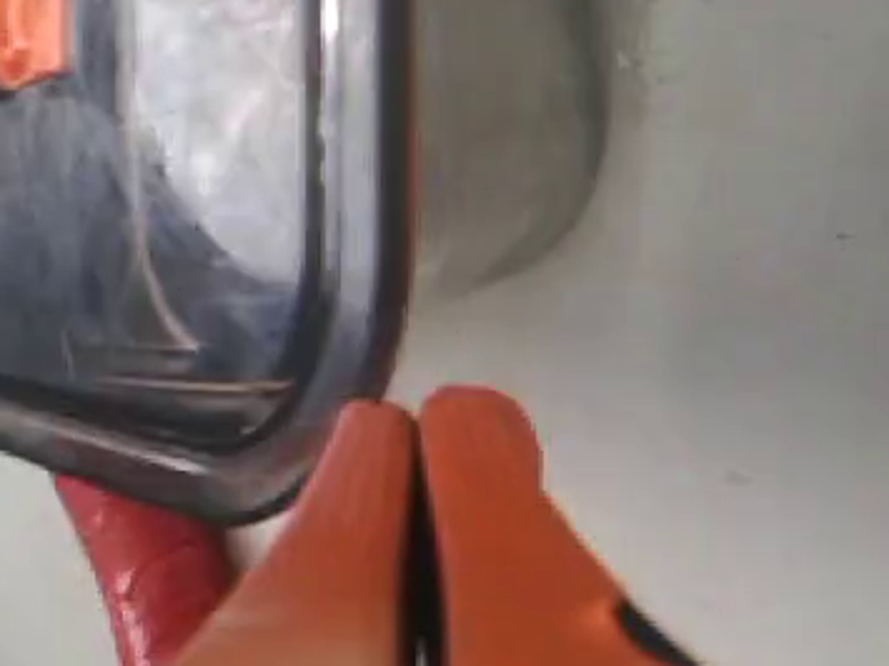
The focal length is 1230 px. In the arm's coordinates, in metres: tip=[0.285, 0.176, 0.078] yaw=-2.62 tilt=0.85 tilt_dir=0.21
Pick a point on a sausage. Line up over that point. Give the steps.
Sausage: pixel (141, 574)
Spot straight below the gripper: (872, 343)
Gap right in the picture ≈ -0.161 m
Gap up in the picture ≈ -0.085 m
Picture right, in the arm's axes = (cos(yaw), sin(yaw)) = (cos(-2.62), sin(-2.62)) = (-0.867, -0.498)
Picture up, in the arm's axes = (-sin(yaw), cos(yaw)) = (0.498, -0.867)
Move = gap right × picture right + gap up × picture up = -0.161 × (-0.867, -0.498) + (-0.085) × (0.498, -0.867) = (0.097, 0.154) m
New position = tip + move = (0.285, 0.176) + (0.097, 0.154) = (0.382, 0.330) m
Length of the move = √(0.097² + 0.154²) = 0.182 m
Lined up before moving (within 0.02 m)? 0.182 ≥ 0.02, so no
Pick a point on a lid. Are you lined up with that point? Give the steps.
Lid: pixel (93, 8)
Spot straight below the gripper: (872, 343)
Gap right in the picture ≈ -0.084 m
Gap up in the picture ≈ 0.047 m
Picture right, in the arm's axes = (cos(yaw), sin(yaw)) = (cos(-2.62), sin(-2.62)) = (-0.867, -0.498)
Picture up, in the arm's axes = (-sin(yaw), cos(yaw)) = (0.498, -0.867)
Move = gap right × picture right + gap up × picture up = -0.084 × (-0.867, -0.498) + 0.047 × (0.498, -0.867) = (0.096, 0.001) m
New position = tip + move = (0.285, 0.176) + (0.096, 0.001) = (0.381, 0.177) m
Length of the move = √(0.096² + 0.001²) = 0.096 m
Lined up (within 0.02 m)? 0.096 ≥ 0.02, so no
